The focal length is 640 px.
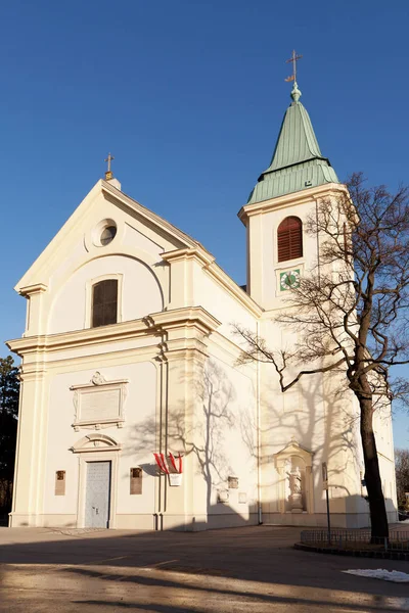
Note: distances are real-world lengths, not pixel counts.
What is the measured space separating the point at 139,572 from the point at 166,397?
38.8 feet

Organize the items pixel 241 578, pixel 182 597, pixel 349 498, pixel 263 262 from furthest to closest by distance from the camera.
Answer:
pixel 263 262 → pixel 349 498 → pixel 241 578 → pixel 182 597

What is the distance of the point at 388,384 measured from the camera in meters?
18.3

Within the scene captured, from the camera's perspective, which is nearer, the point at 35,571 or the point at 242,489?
the point at 35,571

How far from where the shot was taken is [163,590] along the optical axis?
9547 millimetres

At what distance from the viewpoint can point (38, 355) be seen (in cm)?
2706

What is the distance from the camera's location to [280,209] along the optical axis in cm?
3189

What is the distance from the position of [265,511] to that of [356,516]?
13.1 feet

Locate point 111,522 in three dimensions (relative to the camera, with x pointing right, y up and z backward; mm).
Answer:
(-3334, -7791, -23062)

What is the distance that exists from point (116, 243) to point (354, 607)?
20.4 m

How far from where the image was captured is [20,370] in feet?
90.0

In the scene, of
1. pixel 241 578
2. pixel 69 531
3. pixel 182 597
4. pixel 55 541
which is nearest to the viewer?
pixel 182 597

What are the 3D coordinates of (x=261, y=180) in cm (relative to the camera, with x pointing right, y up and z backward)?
(299, 665, -3372)

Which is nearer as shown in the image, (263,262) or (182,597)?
(182,597)

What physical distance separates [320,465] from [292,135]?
17.5 meters

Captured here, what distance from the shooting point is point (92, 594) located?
909 centimetres

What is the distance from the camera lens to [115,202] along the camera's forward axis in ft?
90.0

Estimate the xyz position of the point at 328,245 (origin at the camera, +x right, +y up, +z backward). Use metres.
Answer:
(5.51, 2.70, -28.39)

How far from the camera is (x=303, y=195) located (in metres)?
31.0

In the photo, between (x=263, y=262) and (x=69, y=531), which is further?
(x=263, y=262)

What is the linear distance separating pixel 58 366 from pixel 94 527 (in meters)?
6.77

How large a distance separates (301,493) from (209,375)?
7.47 meters

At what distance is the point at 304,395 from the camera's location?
28.0m
